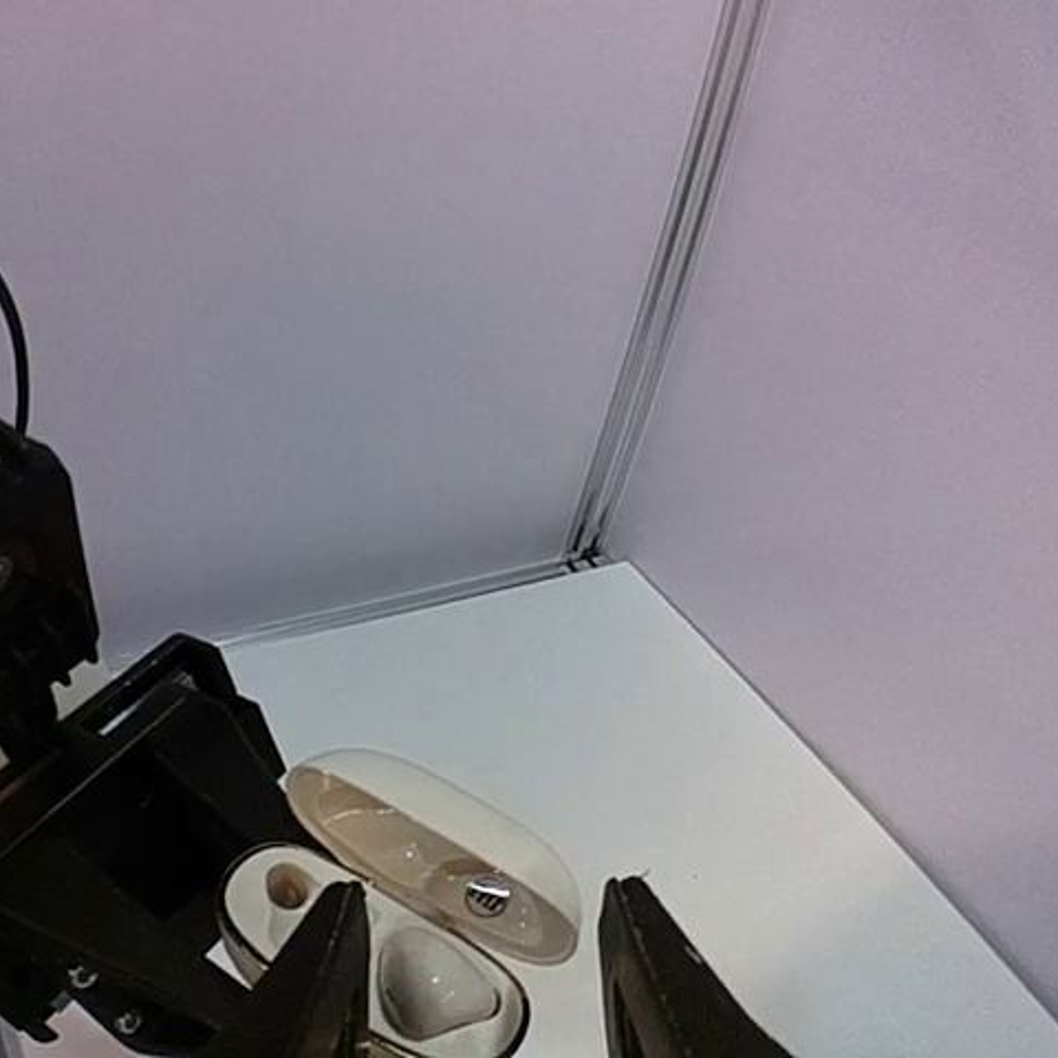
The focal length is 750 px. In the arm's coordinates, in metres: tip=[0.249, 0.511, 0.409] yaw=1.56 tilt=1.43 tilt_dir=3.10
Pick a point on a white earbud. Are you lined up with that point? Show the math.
White earbud: pixel (435, 992)
Spot straight below the gripper: (470, 950)
Error right in the image ≈ -0.005 m
Error up in the image ≈ -0.007 m
Image right, in the arm's axes = (cos(yaw), sin(yaw)) = (cos(1.56), sin(1.56)) = (0.011, 1.000)
Image up, in the arm's axes = (-sin(yaw), cos(yaw)) = (-1.000, 0.011)
Move = error right × image right + error up × image up = -0.005 × (0.011, 1.000) + (-0.007) × (-1.000, 0.011) = (0.007, -0.005) m
New position = tip + move = (0.249, 0.511) + (0.007, -0.005) = (0.256, 0.506) m
Length of the move = √(0.007² + (-0.005)²) = 0.009 m
Lined up (within 0.02 m)? 0.009 < 0.02, so yes
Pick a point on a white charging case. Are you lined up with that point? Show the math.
White charging case: pixel (455, 876)
Spot straight below the gripper: (470, 950)
Error right in the image ≈ -0.002 m
Error up in the image ≈ 0.011 m
Image right, in the arm's axes = (cos(yaw), sin(yaw)) = (cos(1.56), sin(1.56)) = (0.011, 1.000)
Image up, in the arm's axes = (-sin(yaw), cos(yaw)) = (-1.000, 0.011)
Move = error right × image right + error up × image up = -0.002 × (0.011, 1.000) + 0.011 × (-1.000, 0.011) = (-0.011, -0.002) m
New position = tip + move = (0.249, 0.511) + (-0.011, -0.002) = (0.238, 0.509) m
Length of the move = √((-0.011)² + (-0.002)²) = 0.011 m
Lined up (within 0.02 m)? 0.011 < 0.02, so yes
